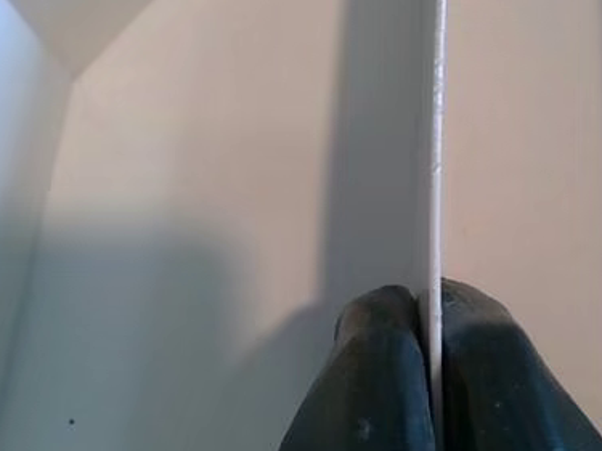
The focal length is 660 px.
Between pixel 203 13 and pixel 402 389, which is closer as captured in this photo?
pixel 402 389

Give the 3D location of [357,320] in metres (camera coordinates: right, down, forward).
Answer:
(0.007, 0.011, 0.077)

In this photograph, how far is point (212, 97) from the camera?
14.4cm

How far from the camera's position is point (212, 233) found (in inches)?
5.11

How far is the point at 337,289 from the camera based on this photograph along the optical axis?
0.12 metres

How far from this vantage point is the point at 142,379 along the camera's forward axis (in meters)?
0.12

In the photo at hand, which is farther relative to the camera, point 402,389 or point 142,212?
point 142,212

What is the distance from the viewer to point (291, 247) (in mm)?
125

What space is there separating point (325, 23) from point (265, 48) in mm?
14

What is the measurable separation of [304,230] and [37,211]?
0.06 meters

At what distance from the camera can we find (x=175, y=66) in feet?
0.49

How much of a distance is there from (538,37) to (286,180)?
6.2 cm

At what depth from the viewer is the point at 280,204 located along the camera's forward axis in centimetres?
12.9

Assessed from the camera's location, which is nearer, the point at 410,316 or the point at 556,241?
the point at 410,316

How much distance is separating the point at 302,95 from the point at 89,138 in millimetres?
47

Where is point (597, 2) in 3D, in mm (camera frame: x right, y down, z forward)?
(65, -49, 138)

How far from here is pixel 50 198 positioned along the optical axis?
14.1 cm

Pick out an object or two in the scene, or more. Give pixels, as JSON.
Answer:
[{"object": "thin white rib", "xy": [442, 71]}]
